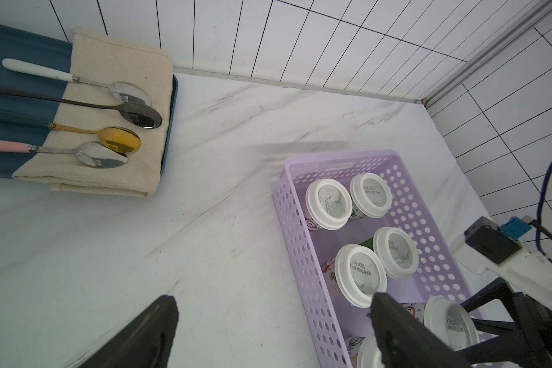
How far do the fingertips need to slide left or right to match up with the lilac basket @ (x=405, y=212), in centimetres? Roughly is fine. 26 to the right
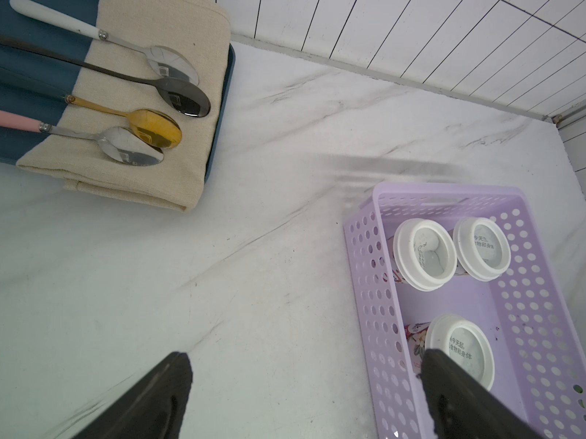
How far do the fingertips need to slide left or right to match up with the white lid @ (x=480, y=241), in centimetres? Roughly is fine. 22 to the right
